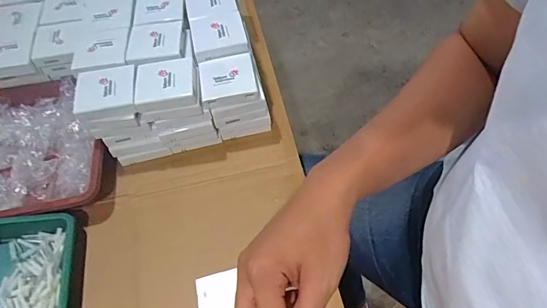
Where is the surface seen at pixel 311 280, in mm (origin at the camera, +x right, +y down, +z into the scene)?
(29, 96, 294)

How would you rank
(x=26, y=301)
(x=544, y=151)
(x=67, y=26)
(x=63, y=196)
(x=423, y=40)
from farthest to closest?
1. (x=423, y=40)
2. (x=67, y=26)
3. (x=63, y=196)
4. (x=26, y=301)
5. (x=544, y=151)

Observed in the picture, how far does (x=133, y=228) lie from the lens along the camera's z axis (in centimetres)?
59.7

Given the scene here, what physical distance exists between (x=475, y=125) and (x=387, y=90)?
4.917 ft

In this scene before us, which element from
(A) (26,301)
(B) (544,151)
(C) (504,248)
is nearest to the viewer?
(B) (544,151)

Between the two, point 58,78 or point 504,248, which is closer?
point 504,248

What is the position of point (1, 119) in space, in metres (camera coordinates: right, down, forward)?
(-0.452, -0.056, 0.673)

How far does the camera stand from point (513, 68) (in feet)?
0.910

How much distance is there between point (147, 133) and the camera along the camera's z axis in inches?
24.81

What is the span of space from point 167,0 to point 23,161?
1.159 feet

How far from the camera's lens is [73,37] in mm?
675

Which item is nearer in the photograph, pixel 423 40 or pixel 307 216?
pixel 307 216

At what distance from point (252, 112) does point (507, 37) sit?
0.368m

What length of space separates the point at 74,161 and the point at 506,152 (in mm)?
617

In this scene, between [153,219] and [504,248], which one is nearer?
[504,248]

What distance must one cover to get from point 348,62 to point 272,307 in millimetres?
1724

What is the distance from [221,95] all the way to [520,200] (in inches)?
17.10

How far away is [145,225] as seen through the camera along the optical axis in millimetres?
599

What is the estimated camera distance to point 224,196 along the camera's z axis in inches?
24.49

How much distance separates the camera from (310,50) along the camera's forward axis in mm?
1904

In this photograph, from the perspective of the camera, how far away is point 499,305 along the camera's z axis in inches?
10.56

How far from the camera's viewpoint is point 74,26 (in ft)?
2.285

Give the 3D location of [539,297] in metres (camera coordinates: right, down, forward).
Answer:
(0.171, 0.092, 0.244)
